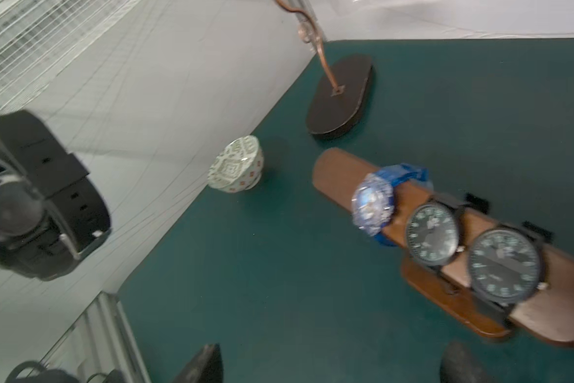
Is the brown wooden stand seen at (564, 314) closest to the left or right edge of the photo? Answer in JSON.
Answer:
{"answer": "right"}
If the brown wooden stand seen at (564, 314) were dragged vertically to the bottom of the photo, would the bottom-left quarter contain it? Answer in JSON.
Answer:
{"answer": "no"}
